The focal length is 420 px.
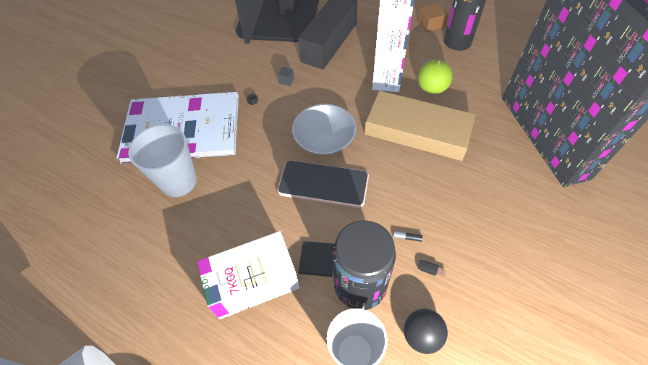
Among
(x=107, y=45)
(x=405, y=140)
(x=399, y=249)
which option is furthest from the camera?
(x=107, y=45)

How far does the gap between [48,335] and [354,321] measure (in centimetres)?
43.6

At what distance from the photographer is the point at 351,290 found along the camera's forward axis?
0.53 metres

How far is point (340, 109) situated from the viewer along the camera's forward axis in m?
0.77

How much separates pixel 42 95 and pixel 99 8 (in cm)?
28.3

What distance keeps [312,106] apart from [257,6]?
208 millimetres

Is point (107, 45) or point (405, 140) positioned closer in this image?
point (405, 140)

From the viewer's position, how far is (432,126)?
732mm

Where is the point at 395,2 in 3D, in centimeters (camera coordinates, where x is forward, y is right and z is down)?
(66.4, 11.3, -28.3)

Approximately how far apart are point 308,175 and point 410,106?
22.5cm

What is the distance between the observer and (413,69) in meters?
0.86

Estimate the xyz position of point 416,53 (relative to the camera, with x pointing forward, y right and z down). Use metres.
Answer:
(0.883, 0.193, -0.269)

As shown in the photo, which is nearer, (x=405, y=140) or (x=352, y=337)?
(x=352, y=337)

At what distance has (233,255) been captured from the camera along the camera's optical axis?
1.904 feet

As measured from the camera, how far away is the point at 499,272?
62.5 cm

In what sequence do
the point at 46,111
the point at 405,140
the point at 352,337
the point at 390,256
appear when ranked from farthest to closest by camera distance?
the point at 46,111 → the point at 405,140 → the point at 352,337 → the point at 390,256

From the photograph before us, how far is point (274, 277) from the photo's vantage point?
56.2cm

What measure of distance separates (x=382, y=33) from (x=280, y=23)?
311mm

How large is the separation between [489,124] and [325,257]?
399 millimetres

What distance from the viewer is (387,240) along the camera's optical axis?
50.7 cm

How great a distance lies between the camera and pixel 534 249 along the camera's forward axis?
0.64 meters

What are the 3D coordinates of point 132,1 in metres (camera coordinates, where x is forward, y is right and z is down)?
(1.012, -0.460, -0.434)
